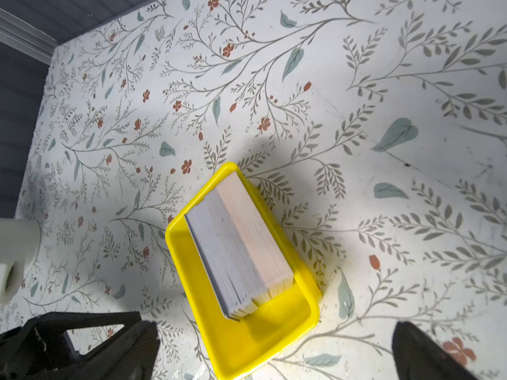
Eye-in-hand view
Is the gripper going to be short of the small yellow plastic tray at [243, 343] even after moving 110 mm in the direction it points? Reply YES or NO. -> NO
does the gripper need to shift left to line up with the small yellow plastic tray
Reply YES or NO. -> YES
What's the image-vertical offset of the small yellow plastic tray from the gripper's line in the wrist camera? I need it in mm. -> down: 96 mm
